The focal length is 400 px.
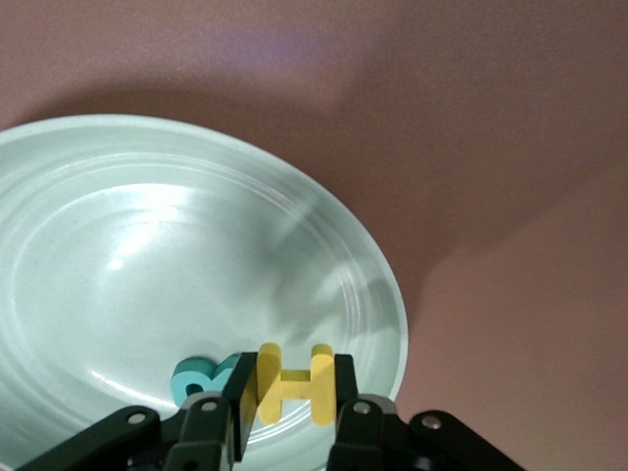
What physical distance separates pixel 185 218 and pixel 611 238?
0.602 feet

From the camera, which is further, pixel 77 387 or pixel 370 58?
pixel 77 387

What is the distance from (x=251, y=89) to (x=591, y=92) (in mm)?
125

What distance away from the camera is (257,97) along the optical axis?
142mm

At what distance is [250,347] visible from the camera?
187 millimetres

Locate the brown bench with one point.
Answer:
[502, 142]

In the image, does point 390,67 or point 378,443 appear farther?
point 390,67

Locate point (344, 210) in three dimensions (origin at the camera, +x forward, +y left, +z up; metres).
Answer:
(0.132, -0.010, 0.008)

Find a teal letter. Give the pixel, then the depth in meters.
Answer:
[198,378], 0.185 meters

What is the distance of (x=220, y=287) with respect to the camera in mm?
172

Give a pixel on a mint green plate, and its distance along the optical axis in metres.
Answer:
(121,253), 0.164 metres

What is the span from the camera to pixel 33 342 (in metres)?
0.181

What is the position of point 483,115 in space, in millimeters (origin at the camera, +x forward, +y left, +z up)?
(148, -63, 45)

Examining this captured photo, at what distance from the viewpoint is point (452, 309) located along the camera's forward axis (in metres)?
0.188

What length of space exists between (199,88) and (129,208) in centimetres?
5.3

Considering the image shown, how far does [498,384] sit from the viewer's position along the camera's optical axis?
0.213 meters

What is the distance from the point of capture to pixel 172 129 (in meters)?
0.117

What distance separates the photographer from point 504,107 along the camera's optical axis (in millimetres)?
147

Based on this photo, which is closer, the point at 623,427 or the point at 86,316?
the point at 86,316

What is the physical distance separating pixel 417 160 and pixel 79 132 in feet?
0.380
